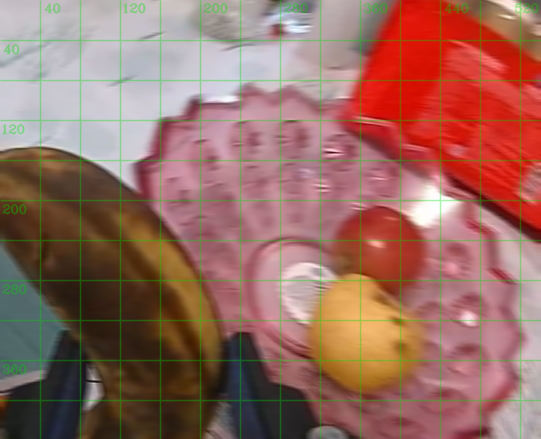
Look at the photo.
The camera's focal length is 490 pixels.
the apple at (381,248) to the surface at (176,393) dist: 22.7 cm
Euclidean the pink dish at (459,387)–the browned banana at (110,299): 25.8 cm
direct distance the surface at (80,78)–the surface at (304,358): 29.6 cm
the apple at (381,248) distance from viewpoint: 31.1 cm
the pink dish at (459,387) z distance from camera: 28.0 cm
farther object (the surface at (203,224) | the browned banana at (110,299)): The surface at (203,224)
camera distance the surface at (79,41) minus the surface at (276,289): 10.0 cm
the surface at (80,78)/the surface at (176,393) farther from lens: The surface at (80,78)
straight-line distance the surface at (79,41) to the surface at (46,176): 40.2 cm
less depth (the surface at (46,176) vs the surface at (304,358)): The surface at (46,176)
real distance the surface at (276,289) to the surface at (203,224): 6.8 cm
